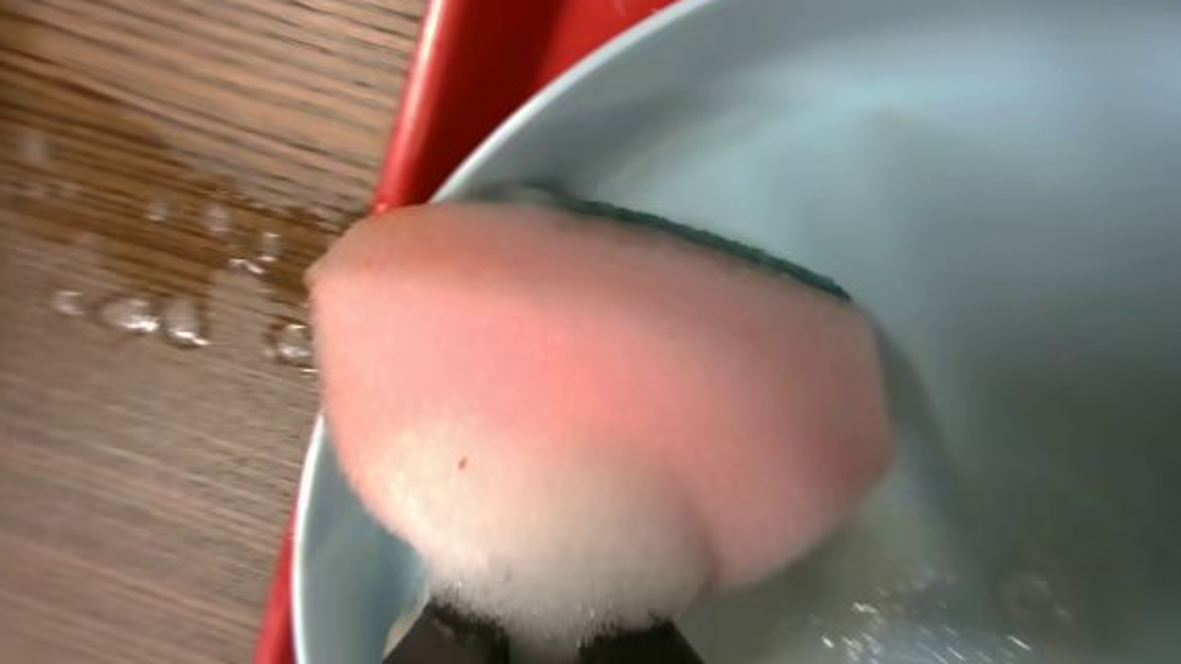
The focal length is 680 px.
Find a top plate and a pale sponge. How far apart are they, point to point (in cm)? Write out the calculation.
Top plate: pixel (910, 111), depth ≈ 8.9 cm
Pale sponge: pixel (611, 424), depth ≈ 7.4 cm
Offset across the image ≈ 5.6 cm
Depth offset = 8.9 − 7.4 = 1.5 cm
Straight-line distance = √(offset across the image² + depth offset²) = √(5.6² + 1.5²) = 5.8 cm
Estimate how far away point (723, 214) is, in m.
0.095
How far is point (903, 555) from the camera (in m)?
0.101
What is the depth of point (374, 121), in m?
0.106
